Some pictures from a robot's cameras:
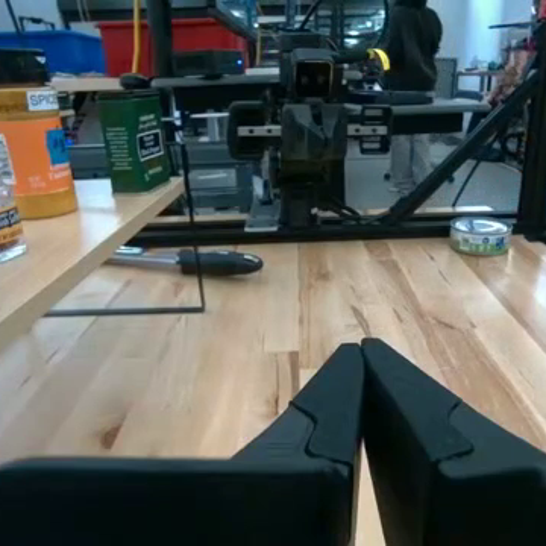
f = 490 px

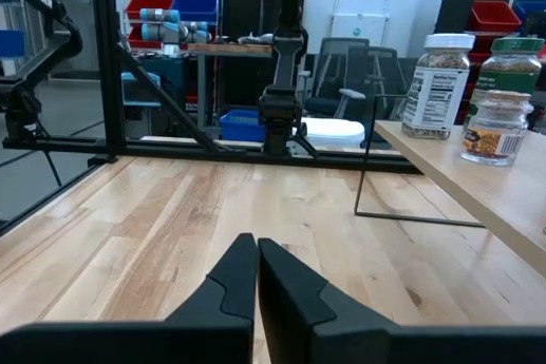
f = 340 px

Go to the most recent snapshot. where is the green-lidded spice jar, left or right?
right
